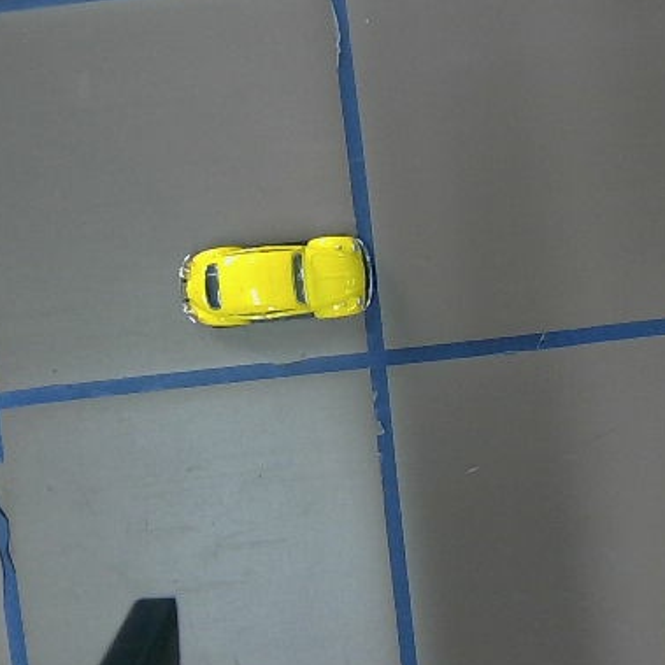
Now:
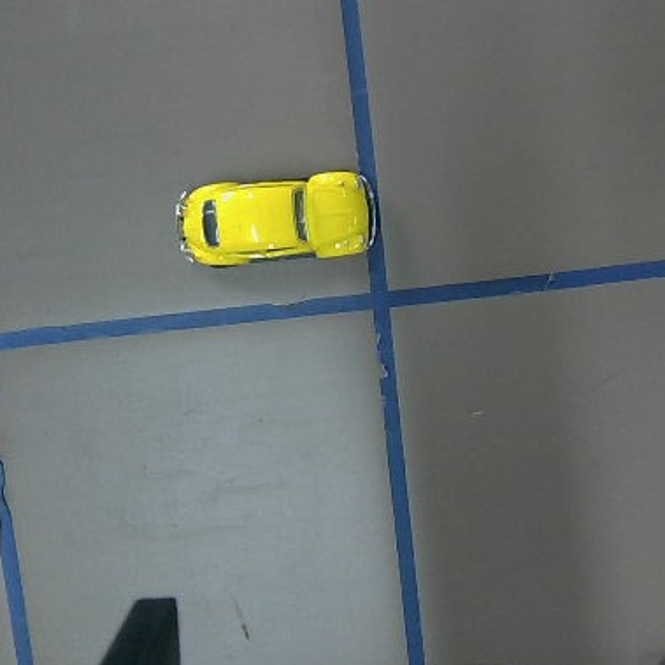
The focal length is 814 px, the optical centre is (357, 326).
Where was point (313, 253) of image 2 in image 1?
[311, 314]
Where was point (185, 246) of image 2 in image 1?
[188, 307]
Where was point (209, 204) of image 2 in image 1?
[212, 267]
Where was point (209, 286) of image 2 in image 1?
[211, 346]
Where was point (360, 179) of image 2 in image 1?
[357, 243]
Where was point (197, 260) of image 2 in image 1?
[199, 321]
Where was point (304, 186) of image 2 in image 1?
[303, 250]
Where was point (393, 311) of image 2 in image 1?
[390, 369]
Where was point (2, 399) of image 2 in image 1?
[9, 455]
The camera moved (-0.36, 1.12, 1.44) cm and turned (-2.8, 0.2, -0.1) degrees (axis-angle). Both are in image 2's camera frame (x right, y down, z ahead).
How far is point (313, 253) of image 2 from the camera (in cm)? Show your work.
Match in image 1: (311, 314)
Lens distortion: small
Corrected for the turn = (311, 314) rotated by (2.8, -0.2, 0.1) degrees = (308, 274)
Parallax in y = 274 − 253 = 21 px
Pixels from centre = 274 − 326 = -52 px
Depth = (focal length × move down − pixels from centre × move ahead) / parallax = (814 × 1.12 − (-52) × 1.44) / 21 = (911.68 − (-74.88)) / 21 = 986.56 / 21 = 47.0 cm
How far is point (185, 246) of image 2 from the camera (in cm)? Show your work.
Match in image 1: (188, 307)
Lens distortion: small
Corrected for the turn = (188, 307) rotated by (2.8, -0.2, 0.1) degrees = (185, 267)
Parallax in y = 267 − 246 = 21 px
Pixels from centre = 267 − 326 = -59 px
Depth = (focal length × move down − pixels from centre × move ahead) / parallax = (814 × 1.12 − (-59) × 1.44) / 21 = (911.68 − (-84.96)) / 21 = 996.64 / 21 = 47.5 cm
